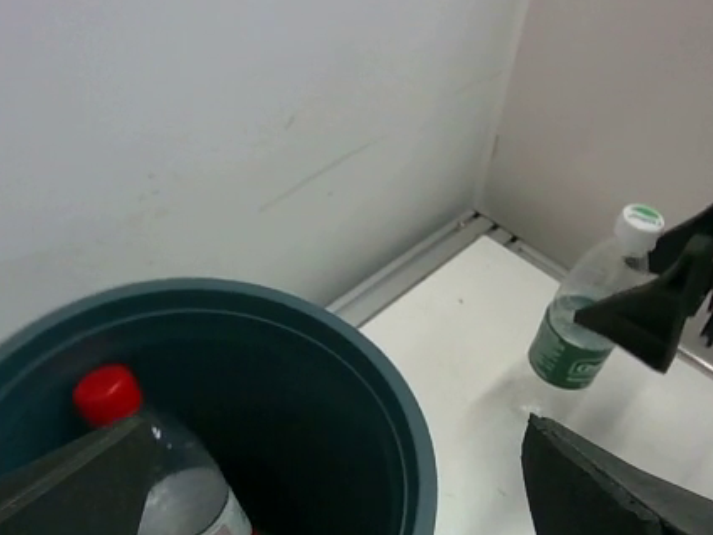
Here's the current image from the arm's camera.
To place the red-capped bottle @ x=195, y=527 at the bin @ x=311, y=424, the robot would have to move it horizontally to the right in the image.
The bin @ x=311, y=424 is the target; the vertical direction the red-capped bottle @ x=195, y=527 needs to travel in the image is up.
